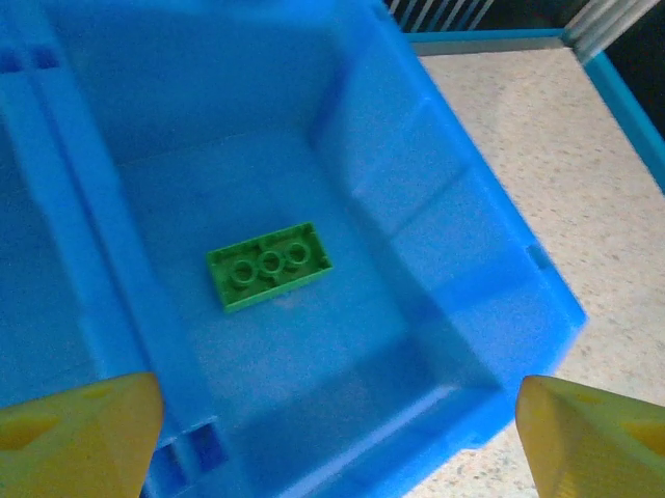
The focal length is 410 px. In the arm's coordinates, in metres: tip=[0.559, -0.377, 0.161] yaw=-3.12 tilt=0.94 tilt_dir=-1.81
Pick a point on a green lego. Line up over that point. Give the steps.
Green lego: at (270, 267)
Spot straight below the gripper: (254, 415)
Offset right in the image: about 0.002 m
Offset up in the image: about 0.079 m
Image right, in the arm's axes = (cos(yaw), sin(yaw)) = (cos(-3.12), sin(-3.12)) = (-1.000, -0.022)
Image up, in the arm's axes = (-sin(yaw), cos(yaw)) = (0.022, -1.000)
Move = offset right * image right + offset up * image up = 0.002 * (-1.000, -0.022) + 0.079 * (0.022, -1.000) = (0.000, -0.079) m
Target = tip + move = (0.559, -0.377) + (0.000, -0.079) = (0.559, -0.456) m
Distance to move = sqrt(0.000^2 + (-0.079)^2) = 0.079 m
Lined up to begin with (within 0.02 m)? 0.079 >= 0.02, so no
